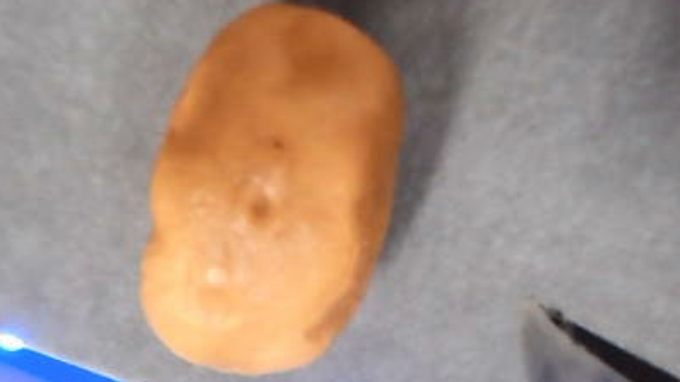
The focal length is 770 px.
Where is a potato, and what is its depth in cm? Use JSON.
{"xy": [274, 192], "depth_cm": 15.9}
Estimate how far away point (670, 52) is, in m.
0.194
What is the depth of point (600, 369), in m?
0.091
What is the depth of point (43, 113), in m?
0.236
